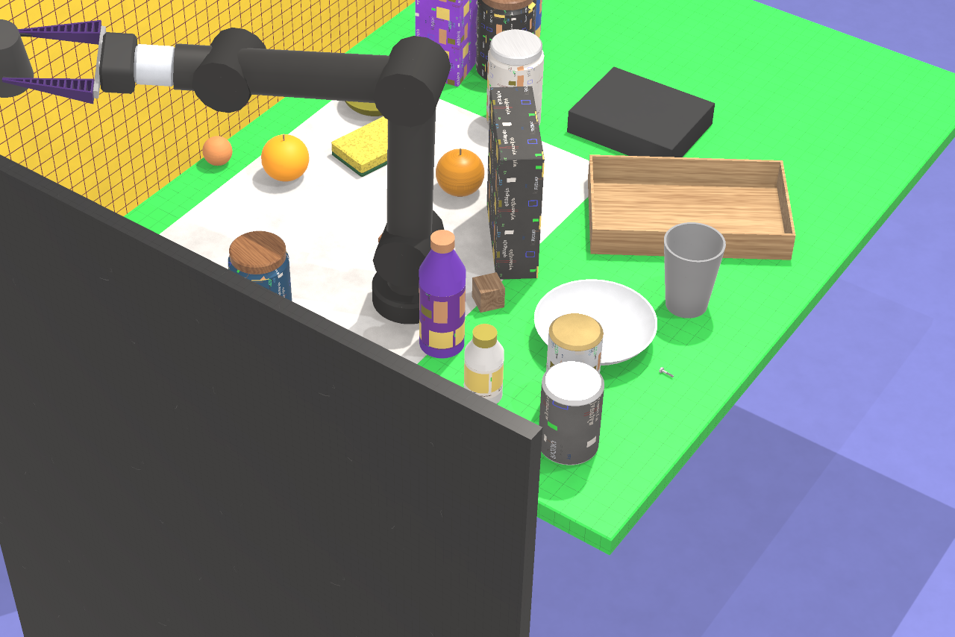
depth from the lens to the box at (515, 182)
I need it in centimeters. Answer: 222 cm
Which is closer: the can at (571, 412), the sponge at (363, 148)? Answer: the can
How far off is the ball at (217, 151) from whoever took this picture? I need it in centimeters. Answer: 248 cm
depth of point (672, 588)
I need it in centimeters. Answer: 310 cm
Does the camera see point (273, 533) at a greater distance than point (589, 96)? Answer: no
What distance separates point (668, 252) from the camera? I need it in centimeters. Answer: 222 cm
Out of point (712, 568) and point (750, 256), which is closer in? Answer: point (750, 256)
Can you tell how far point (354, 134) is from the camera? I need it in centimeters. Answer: 253 cm
